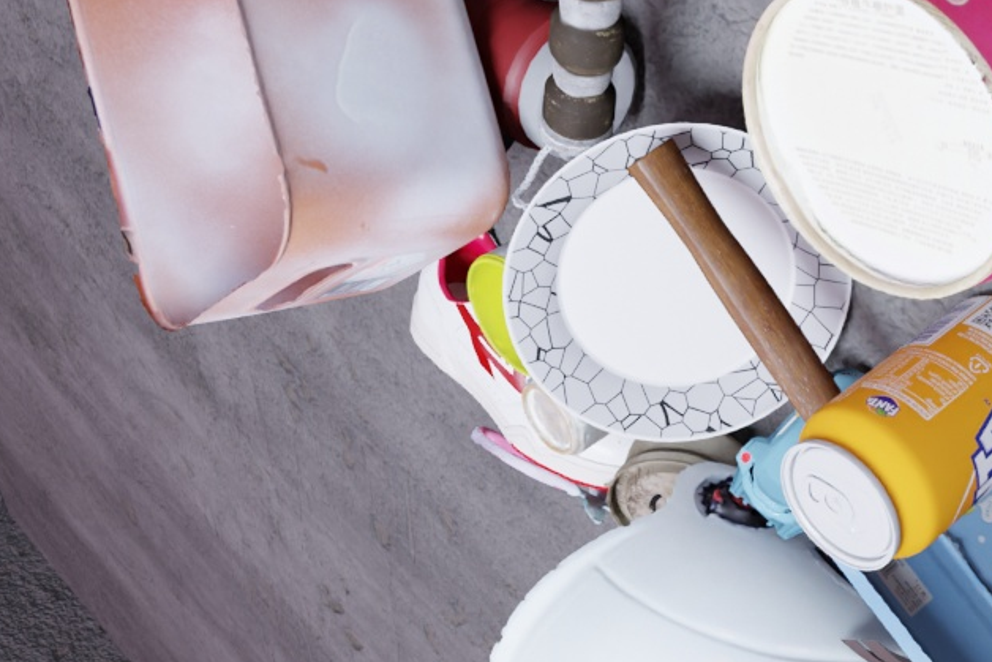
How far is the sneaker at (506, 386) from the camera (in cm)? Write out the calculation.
Edge pixels: (443, 259), (602, 494)
Physical size across the view ≈ 19.6 cm
Apparent size = √((602 − 443)² + (494 − 259)²) = 284 px
Focal length ≈ 1450 px
Distance = focal length × physical size / apparent size = 1450 × 19.6 / 284 = 100.1 cm
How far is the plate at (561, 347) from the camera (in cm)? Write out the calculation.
Edge pixels: (504, 281), (853, 281)
Physical size across the view ≈ 19.0 cm
Apparent size = 853 − 504 = 349 px
Distance = focal length × physical size / apparent size = 1450 × 19.0 / 349 = 78.9 cm
